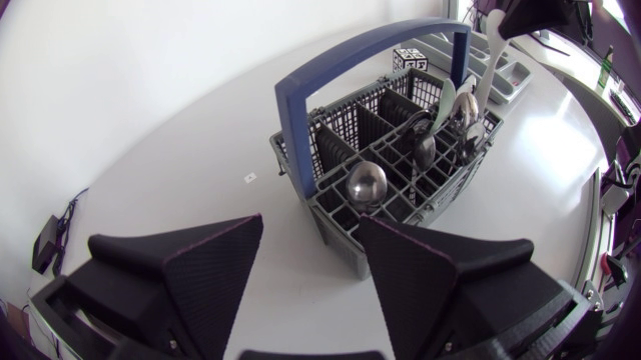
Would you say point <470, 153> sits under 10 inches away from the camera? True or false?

true

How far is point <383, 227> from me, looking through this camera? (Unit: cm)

approx. 8.4 centimetres

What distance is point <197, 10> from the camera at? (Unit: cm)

approx. 43.8 centimetres

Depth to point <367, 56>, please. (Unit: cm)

approx. 11.6 centimetres

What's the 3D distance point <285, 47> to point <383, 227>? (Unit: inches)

approx. 27.9 inches

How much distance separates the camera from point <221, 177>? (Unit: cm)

approx. 36.6 centimetres

